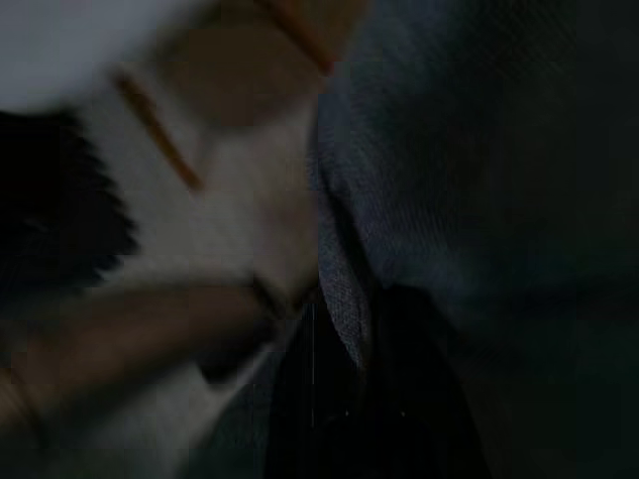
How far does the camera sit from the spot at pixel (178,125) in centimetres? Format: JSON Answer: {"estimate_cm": 83.1}
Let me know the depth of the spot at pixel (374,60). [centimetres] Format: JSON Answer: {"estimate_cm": 6.6}
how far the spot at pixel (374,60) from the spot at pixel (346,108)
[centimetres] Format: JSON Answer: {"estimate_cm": 0.9}
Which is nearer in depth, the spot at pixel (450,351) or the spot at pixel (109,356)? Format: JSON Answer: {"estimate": "spot at pixel (450,351)"}
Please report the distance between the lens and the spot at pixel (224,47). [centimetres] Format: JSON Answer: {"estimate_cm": 83.3}
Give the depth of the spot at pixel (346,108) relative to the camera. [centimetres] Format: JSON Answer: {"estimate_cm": 7.0}
